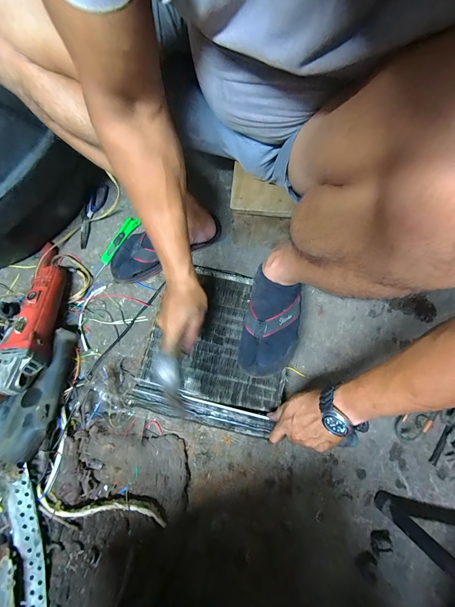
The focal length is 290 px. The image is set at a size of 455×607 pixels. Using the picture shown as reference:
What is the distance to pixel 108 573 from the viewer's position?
48.8 centimetres

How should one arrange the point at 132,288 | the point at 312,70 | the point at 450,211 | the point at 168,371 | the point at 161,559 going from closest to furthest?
the point at 450,211
the point at 312,70
the point at 168,371
the point at 161,559
the point at 132,288

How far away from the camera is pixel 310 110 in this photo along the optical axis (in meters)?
0.33

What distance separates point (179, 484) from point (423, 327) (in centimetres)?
58.3

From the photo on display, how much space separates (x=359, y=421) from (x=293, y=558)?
27.9 cm

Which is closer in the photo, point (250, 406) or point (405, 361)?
point (405, 361)

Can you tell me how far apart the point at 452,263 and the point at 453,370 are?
0.598ft

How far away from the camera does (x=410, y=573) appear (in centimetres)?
48.6

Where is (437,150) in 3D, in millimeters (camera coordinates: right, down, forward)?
(105, -76, 146)

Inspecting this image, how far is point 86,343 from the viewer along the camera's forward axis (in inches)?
24.51

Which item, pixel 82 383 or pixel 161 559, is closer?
pixel 161 559

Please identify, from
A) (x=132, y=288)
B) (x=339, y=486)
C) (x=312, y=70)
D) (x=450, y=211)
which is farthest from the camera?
(x=132, y=288)

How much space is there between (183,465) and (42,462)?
24.7cm

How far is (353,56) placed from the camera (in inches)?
7.10

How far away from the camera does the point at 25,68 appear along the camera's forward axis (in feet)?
1.31

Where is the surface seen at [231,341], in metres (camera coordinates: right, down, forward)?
(0.008, 0.075, 0.589)

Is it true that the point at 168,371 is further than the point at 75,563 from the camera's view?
No

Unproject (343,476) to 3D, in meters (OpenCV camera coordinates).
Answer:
(0.213, 0.318, 0.540)

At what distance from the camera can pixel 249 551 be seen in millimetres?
494

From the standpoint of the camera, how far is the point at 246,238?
0.65 metres

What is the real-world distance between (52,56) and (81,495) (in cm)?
66.9

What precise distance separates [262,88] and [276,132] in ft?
0.20

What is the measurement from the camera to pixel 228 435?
56.2cm
